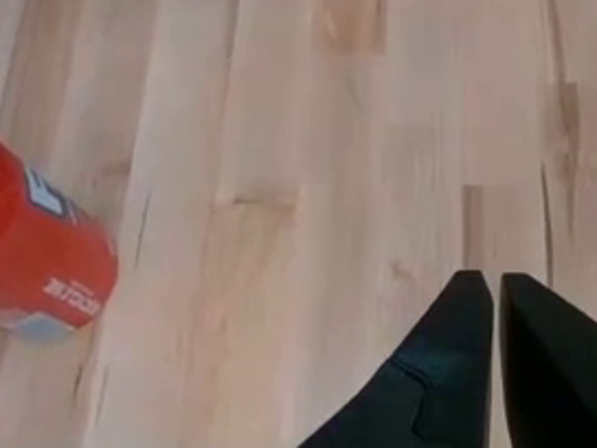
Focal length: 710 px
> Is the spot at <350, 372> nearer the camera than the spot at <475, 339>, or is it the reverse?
the spot at <475, 339>
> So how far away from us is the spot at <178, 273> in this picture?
about 0.382 m
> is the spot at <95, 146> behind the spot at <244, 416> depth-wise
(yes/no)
yes
